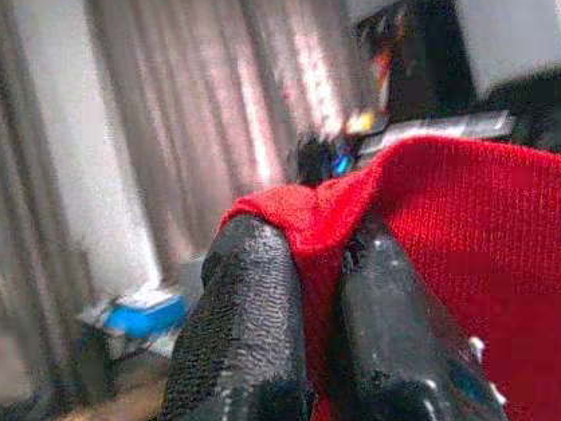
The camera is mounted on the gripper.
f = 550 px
camera to the spot at (557, 272) distance pls
Use centimetres. Leave out the unit.
=> 9.3
How far off is the spot at (248, 212) from whoever took this picture? Use centimetres. Leave out the unit.
=> 8.3
Estimate the camera's range to the spot at (537, 266). Use centimetres. Leave out the unit.
=> 9.3
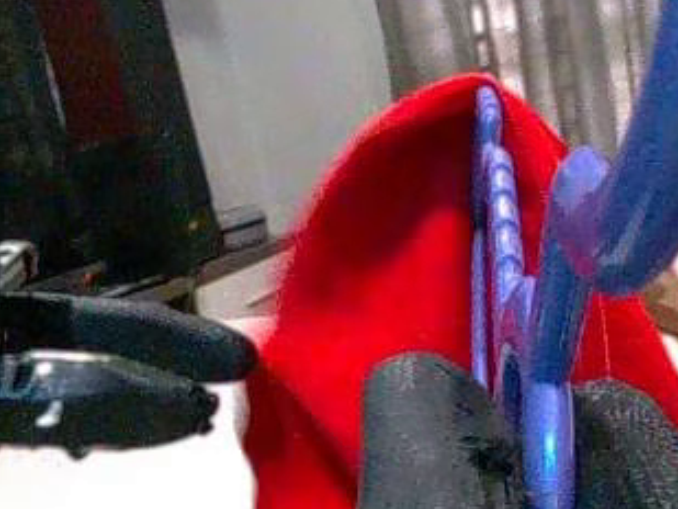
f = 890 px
camera to the spot at (549, 363) distance pls
Use centimetres. Leave out the unit.
=> 8.0
How far off is the spot at (95, 349) from whoever took this picture? Use centimetres. Leave out the unit.
=> 29.5
Estimate the camera's range to the spot at (165, 363). Use centimetres. Leave out the unit.
=> 28.8
